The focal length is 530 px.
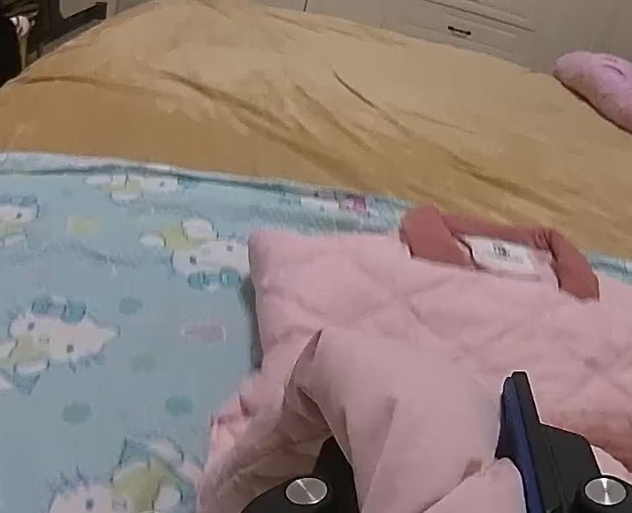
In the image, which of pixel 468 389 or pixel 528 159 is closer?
pixel 468 389

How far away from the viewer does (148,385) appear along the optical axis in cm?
36.8

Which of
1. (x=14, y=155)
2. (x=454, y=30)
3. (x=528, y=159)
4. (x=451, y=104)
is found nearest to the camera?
(x=14, y=155)

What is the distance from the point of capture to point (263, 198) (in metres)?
0.594

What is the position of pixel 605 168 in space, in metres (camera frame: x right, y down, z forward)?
(0.593, -0.191, 0.961)

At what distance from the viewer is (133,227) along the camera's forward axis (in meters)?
0.513

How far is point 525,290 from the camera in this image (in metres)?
0.420

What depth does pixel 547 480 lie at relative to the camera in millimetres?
78

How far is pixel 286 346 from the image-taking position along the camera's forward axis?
346 mm

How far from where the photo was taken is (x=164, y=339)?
0.408 meters

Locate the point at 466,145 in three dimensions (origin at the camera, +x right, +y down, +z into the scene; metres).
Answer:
(0.254, -0.193, 0.865)

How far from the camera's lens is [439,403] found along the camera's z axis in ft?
0.310

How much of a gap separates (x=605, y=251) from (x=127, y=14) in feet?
4.009

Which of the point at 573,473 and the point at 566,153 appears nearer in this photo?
the point at 573,473

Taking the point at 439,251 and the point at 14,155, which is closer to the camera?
the point at 439,251

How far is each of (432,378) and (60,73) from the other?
914mm

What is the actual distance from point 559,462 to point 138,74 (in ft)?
2.998

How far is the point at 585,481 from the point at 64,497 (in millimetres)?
314

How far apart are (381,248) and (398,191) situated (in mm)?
191

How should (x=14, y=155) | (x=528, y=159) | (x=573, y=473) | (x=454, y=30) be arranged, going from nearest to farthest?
(x=573, y=473) → (x=14, y=155) → (x=528, y=159) → (x=454, y=30)

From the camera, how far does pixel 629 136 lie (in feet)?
4.143

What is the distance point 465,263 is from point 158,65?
0.705 metres

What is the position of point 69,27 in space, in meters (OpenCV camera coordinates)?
(-1.491, -1.265, 2.588)
